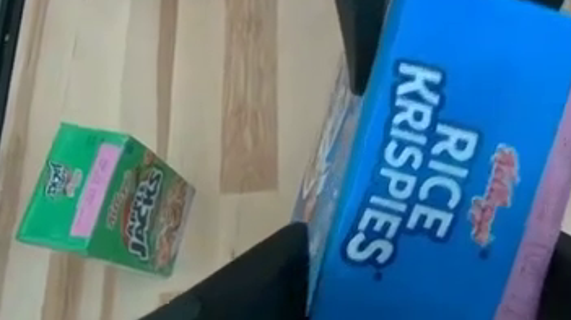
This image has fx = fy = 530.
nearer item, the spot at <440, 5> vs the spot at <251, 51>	The spot at <440, 5>
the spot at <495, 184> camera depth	8.3 cm
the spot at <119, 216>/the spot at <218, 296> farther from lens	The spot at <119, 216>
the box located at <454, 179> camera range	8.4 cm
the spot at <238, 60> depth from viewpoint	47.1 cm
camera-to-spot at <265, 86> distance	45.8 cm
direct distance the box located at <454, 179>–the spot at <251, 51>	40.4 cm
